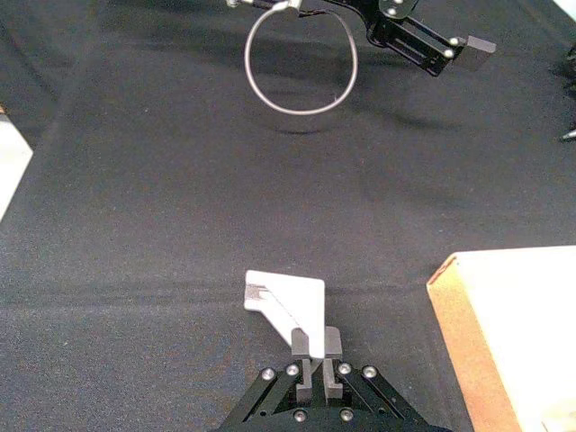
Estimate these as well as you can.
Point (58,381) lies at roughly 0.17m from the camera.
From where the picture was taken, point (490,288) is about 0.22m away.
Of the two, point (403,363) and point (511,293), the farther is point (511,293).
